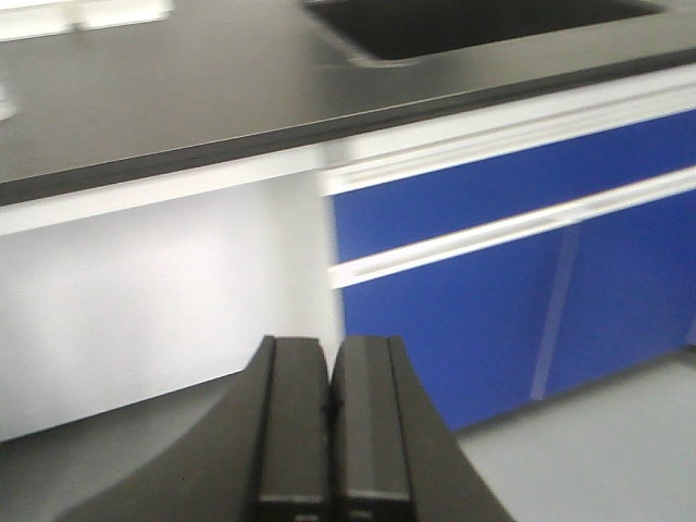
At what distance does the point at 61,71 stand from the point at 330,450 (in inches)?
29.92

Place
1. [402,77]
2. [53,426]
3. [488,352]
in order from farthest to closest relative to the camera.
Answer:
[53,426], [488,352], [402,77]

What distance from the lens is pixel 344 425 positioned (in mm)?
86

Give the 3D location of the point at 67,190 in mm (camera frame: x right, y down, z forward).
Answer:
(-255, -44, 516)

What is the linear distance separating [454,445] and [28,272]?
1.008 m

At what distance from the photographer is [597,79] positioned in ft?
2.176

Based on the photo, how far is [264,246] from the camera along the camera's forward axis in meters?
1.053

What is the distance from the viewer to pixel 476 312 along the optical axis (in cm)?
85.2

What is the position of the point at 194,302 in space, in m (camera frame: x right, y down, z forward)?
(-0.284, 0.132, 1.079)

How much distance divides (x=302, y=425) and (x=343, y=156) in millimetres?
523

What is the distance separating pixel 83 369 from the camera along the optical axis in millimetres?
1091

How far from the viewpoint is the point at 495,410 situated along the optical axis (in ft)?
3.443

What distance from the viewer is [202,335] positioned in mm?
1140

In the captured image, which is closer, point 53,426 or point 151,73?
point 151,73

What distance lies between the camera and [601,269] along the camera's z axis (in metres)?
0.913

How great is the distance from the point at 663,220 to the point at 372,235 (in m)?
0.535

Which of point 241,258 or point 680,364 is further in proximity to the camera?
point 680,364

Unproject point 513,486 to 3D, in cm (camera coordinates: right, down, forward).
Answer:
(35.5, 49.7, 107.8)

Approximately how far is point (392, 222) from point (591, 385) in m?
0.846

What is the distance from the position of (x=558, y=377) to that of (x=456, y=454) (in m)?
1.116

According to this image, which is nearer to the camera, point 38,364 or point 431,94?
point 431,94

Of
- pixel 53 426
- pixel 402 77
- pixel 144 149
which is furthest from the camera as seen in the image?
pixel 53 426

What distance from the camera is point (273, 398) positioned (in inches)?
3.74
